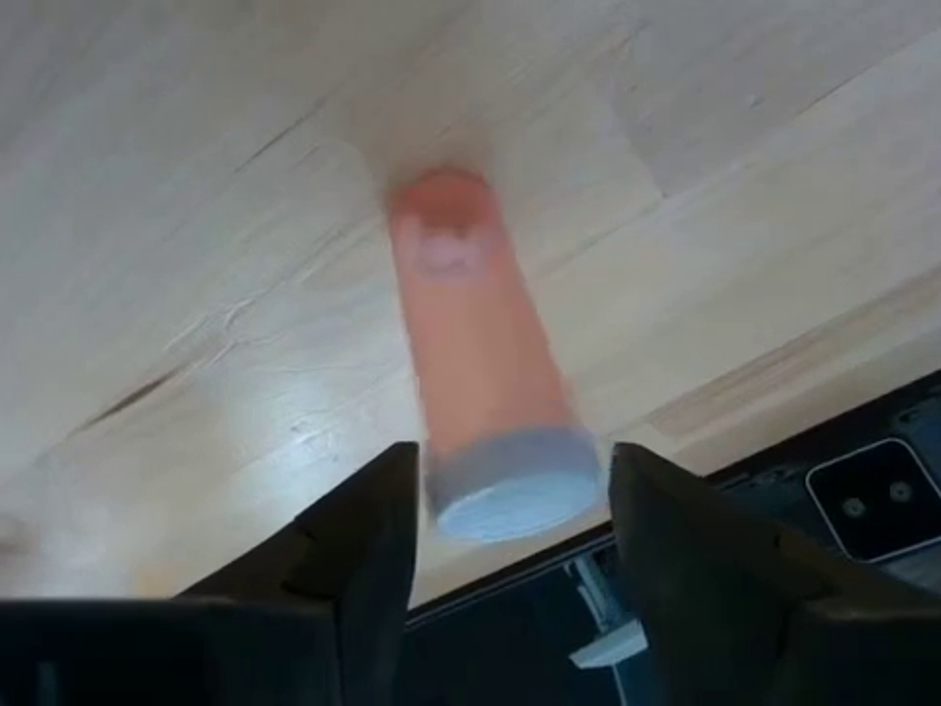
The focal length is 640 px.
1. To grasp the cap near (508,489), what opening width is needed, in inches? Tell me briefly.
The estimated width of the cap near (508,489) is 1.0 inches.
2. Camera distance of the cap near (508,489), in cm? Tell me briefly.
The estimated depth of the cap near (508,489) from the camera is 9.0 centimeters.
